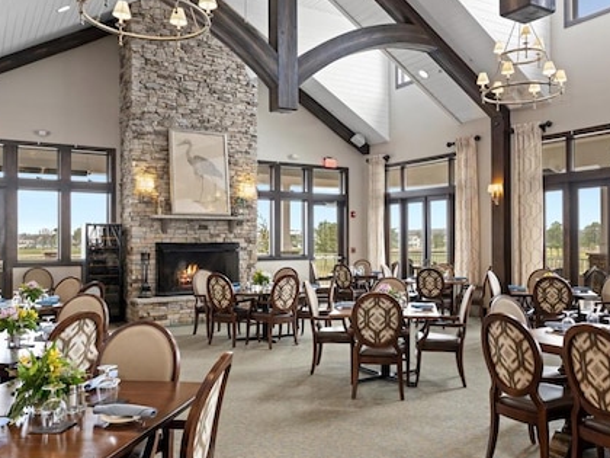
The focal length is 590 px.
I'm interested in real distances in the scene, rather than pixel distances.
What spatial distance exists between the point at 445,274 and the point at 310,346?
393cm

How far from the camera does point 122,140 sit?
11101 millimetres

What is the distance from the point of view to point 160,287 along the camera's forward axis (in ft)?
35.0

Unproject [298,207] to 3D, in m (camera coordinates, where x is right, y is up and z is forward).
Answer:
(-0.14, 0.50, 13.68)

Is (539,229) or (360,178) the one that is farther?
(360,178)

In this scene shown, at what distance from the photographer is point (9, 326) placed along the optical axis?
13.4 feet

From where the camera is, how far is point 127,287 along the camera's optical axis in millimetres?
10601

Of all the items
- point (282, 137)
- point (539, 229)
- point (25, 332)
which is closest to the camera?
point (25, 332)

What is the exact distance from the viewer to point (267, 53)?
8.19 metres

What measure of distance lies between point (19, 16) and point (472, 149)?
7.79 metres

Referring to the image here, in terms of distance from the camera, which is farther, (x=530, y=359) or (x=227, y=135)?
(x=227, y=135)

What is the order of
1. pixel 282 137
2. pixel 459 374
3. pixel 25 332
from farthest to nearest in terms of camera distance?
1. pixel 282 137
2. pixel 459 374
3. pixel 25 332

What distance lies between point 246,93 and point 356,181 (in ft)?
12.6

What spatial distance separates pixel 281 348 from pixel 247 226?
3915mm

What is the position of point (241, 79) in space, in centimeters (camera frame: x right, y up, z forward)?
(-120, 287, 1148)

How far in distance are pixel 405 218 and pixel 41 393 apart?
11.7 meters

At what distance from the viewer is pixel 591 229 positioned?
9.24m

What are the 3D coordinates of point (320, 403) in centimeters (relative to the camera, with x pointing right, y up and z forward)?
(14, -157, 533)

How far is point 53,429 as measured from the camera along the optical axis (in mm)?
2363

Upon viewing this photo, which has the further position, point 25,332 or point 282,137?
point 282,137

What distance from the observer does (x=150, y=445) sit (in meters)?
3.04

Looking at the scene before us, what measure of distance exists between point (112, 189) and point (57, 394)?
9508 millimetres

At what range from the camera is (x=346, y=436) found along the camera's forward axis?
4.43 meters
